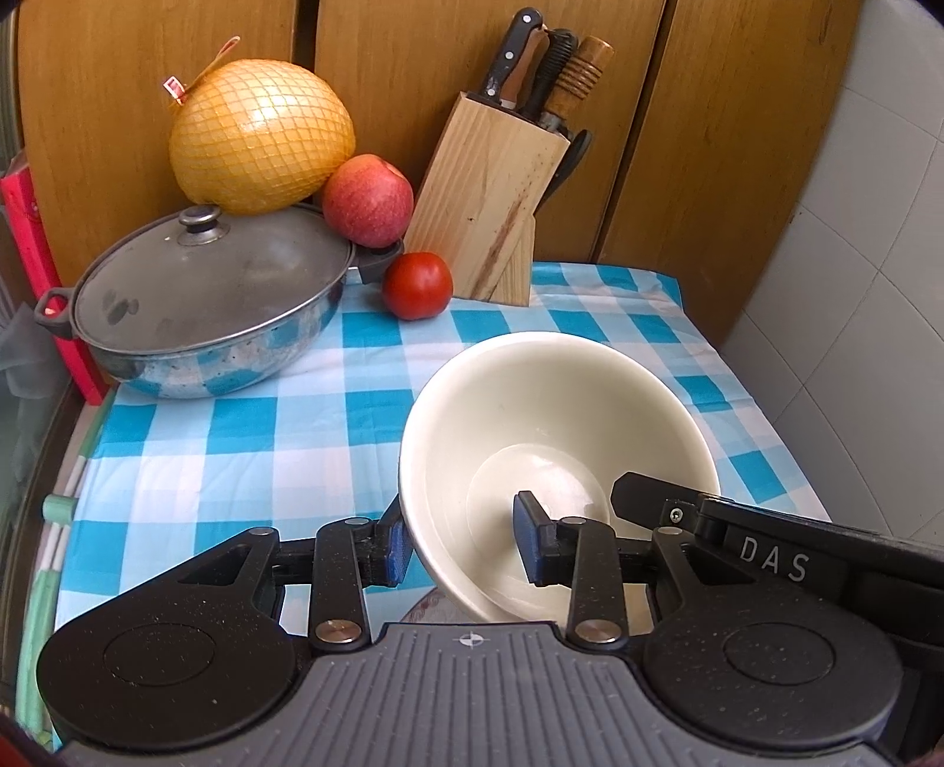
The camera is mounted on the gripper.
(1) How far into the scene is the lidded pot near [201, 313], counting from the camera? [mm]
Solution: ~257 mm
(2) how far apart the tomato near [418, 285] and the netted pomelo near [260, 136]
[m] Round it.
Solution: ~0.20 m
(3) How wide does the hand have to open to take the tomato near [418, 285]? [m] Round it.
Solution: ~0.07 m
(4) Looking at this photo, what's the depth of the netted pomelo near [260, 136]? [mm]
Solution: ~259 mm
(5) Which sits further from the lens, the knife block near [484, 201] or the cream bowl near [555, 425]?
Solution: the knife block
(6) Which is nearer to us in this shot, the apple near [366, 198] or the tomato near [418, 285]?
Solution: the apple
